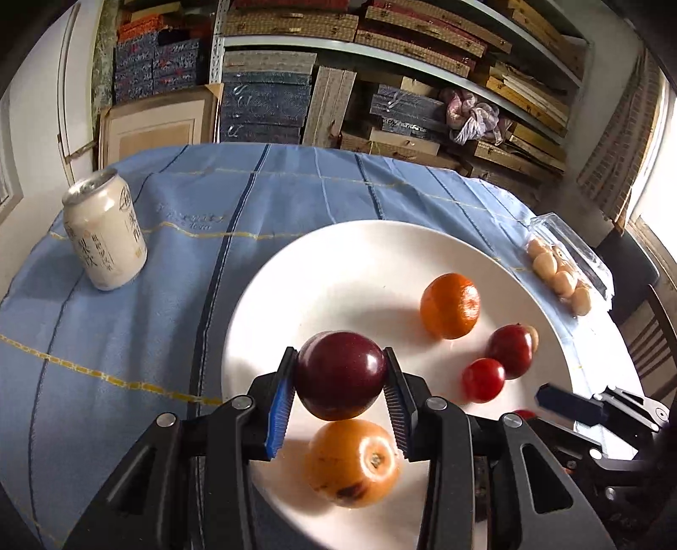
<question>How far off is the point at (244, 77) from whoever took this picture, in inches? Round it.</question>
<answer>31 inches, roughly.</answer>
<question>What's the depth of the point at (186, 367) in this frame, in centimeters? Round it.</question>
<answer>It's 14 centimeters away.</answer>
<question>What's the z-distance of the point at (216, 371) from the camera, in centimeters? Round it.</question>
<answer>It's 14 centimeters away.</answer>
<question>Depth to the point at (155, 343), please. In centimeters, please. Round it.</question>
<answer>Looks like 14 centimeters.</answer>
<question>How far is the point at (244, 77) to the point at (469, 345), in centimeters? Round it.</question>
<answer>roughly 122 centimeters</answer>
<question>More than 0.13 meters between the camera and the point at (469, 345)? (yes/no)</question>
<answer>yes</answer>
